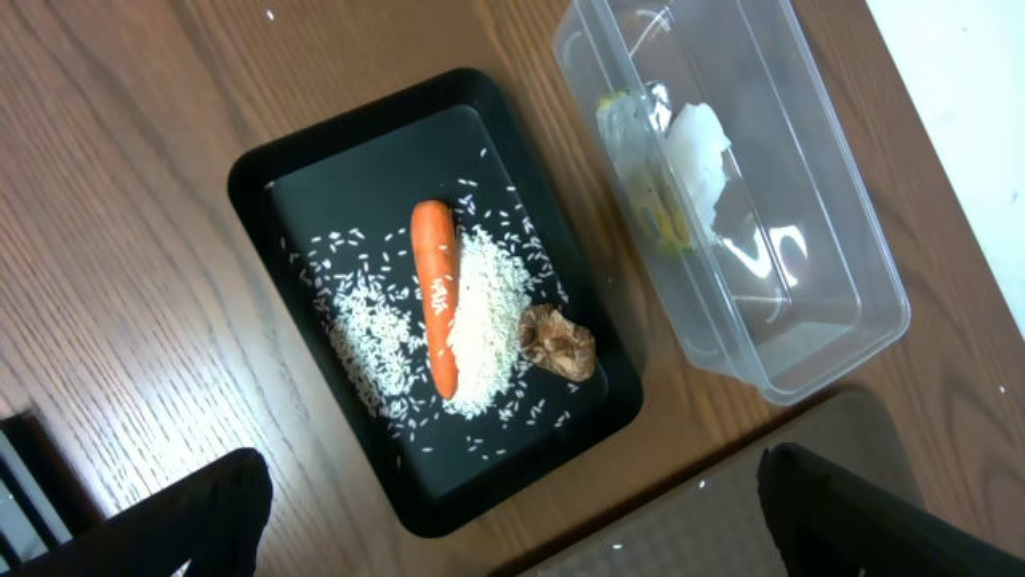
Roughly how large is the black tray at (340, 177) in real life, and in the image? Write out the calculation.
Actual size ≈ 28.5 cm
Opposite edges: (348, 112), (540, 477)
Apparent size = √((540 - 348)² + (477 - 112)²) = 412 px
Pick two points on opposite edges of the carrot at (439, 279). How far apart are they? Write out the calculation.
Actual size ≈ 13.1 cm
Opposite edges: (427, 201), (456, 388)
Apparent size = √((456 - 427)² + (388 - 201)²) = 189 px
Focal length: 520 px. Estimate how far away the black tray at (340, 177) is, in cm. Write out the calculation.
Distance = focal length · actual size / apparent size = 520 · 28.5 / 412 = 36.0 cm
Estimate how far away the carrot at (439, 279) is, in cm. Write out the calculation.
Distance = focal length · actual size / apparent size = 520 · 13.1 / 189 = 36.0 cm
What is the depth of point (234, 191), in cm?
33.1
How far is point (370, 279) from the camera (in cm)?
36.5
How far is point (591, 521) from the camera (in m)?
0.400
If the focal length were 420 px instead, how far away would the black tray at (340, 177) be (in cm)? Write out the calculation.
Distance = focal length · actual size / apparent size = 420 · 28.5 / 412 = 29.1 cm
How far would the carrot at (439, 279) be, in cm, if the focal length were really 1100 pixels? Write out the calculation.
Distance = focal length · actual size / apparent size = 1100 · 13.1 / 189 = 76.2 cm
